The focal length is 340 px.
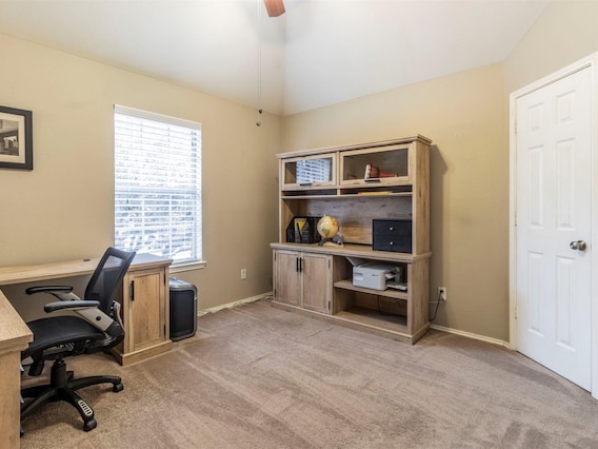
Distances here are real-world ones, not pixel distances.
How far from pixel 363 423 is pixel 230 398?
0.82m

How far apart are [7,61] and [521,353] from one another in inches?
182

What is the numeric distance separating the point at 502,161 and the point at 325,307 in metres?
2.14

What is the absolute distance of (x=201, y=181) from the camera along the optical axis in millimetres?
3774

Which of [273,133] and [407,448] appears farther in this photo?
[273,133]

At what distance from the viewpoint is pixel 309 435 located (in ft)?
5.91

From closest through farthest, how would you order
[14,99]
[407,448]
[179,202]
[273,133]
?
1. [407,448]
2. [14,99]
3. [179,202]
4. [273,133]

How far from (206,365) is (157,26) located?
285 cm

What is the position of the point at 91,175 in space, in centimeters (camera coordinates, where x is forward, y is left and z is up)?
(291, 183, 43)

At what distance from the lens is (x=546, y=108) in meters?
2.60

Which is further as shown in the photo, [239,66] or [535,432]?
[239,66]

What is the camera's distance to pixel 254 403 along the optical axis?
209 cm

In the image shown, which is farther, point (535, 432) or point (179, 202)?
point (179, 202)

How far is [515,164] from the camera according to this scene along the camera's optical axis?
2888 mm

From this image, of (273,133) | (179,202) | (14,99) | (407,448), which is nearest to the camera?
(407,448)

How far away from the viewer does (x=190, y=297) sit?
3.12m

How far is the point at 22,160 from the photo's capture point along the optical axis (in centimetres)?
253

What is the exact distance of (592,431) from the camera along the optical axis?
1.87m

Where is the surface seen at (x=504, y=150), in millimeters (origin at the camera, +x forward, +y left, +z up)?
(3015, -1781, 645)

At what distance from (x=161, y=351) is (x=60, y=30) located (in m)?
2.67

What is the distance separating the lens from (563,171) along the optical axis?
8.14 feet

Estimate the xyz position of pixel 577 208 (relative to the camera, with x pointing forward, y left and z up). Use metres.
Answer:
(2.38, -1.89, 0.11)

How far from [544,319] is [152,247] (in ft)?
11.4
